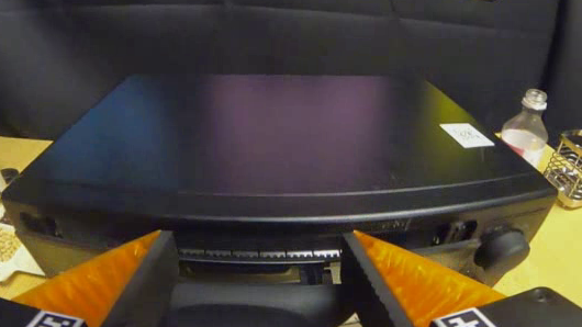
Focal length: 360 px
> Estimate the distance from the camera to pixel <344, 34>.
1) 94.2 cm
2) 64.7 cm
2)
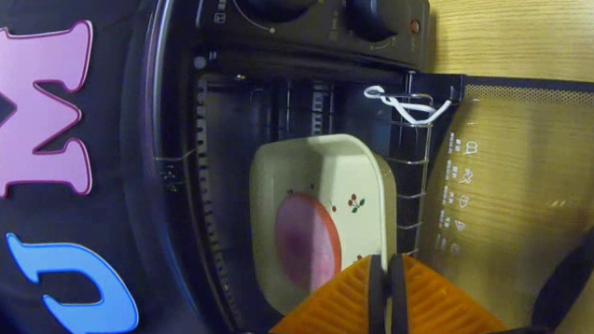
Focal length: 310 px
> Estimate the distance from the camera to pixel <522, 271>.
1) 37.5 cm
2) 17.5 cm
2)
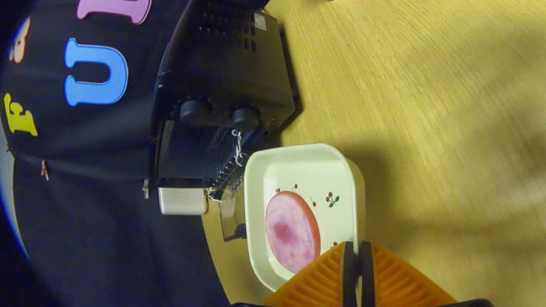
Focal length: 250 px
> Estimate the distance from the camera to the wood-grain worktop at <509, 89>.
1) 1.2 cm
2) 11.6 cm
3) 2.5 cm
4) 5.4 cm
2)
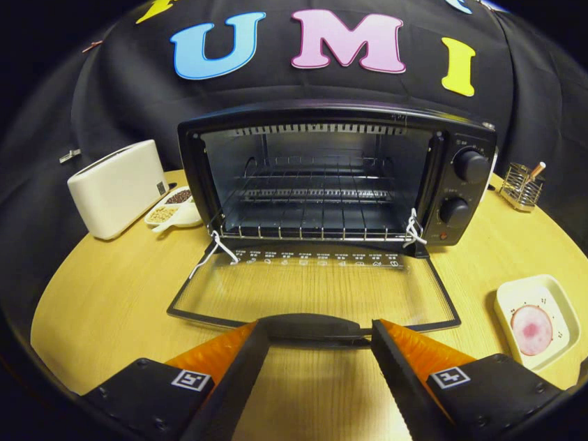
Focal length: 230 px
> Estimate the distance from the camera to pixel <200, 340>.
1) 19.6 cm
2) 40.3 cm
3) 9.6 cm
4) 82.8 cm
1)
